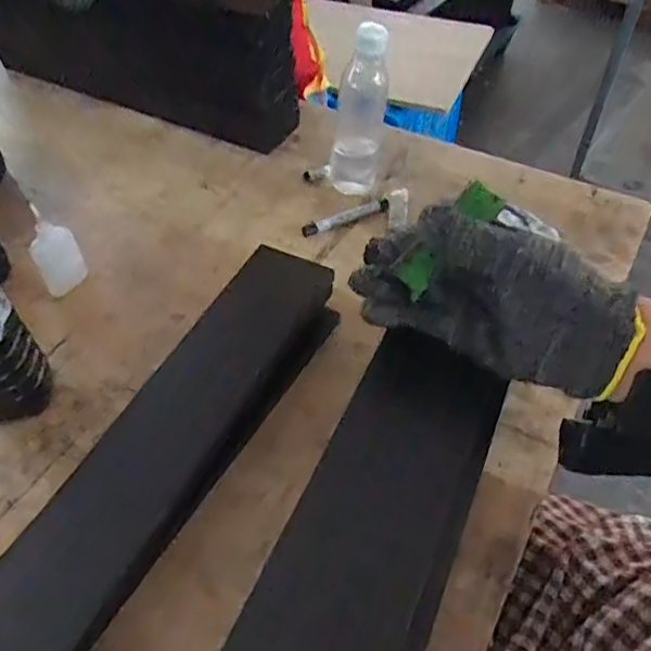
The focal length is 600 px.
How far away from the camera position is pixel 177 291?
623mm

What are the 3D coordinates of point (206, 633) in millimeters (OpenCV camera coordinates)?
(-83, 216, 424)

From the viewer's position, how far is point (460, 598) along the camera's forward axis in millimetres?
437

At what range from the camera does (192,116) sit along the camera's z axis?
0.81 metres

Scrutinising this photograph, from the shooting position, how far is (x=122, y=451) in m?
0.51

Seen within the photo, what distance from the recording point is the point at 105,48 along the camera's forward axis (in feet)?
2.62

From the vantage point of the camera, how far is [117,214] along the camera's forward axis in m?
0.68

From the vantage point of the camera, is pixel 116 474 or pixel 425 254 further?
pixel 116 474

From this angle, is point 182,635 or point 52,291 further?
point 52,291

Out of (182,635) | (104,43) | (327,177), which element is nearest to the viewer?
(182,635)

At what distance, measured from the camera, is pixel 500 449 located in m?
0.50

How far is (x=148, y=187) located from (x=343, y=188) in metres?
0.23

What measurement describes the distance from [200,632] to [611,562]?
317mm

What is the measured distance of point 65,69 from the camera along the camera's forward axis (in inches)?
34.10

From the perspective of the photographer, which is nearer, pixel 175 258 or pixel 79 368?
pixel 79 368

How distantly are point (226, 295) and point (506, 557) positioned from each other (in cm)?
31.5

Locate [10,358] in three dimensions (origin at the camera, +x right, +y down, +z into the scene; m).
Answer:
(-0.257, 0.027, 0.492)

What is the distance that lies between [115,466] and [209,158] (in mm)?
416

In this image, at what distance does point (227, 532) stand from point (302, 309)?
0.20 metres

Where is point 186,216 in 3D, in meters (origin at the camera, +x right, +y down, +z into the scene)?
(-0.157, -0.123, 0.680)

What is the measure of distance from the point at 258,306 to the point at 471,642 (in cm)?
31.4

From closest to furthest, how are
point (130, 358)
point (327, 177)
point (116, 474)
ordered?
point (116, 474), point (130, 358), point (327, 177)

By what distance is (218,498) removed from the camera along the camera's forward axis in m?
0.49
